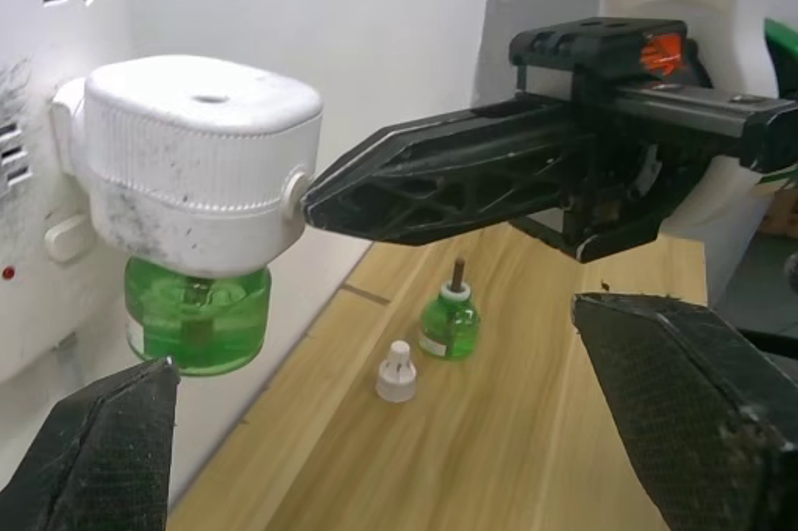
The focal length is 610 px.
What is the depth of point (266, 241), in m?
0.15
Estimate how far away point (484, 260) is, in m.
0.57
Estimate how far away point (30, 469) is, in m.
0.07
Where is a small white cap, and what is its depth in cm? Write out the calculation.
Position in the image: (397, 372)
Edges: (395, 341), (395, 402)
Apparent size = 402 - 341 = 61 px
Actual size ≈ 4.0 cm
Distance = focal length × actual size / apparent size = 610 × 4.0 / 61 = 40.0 cm
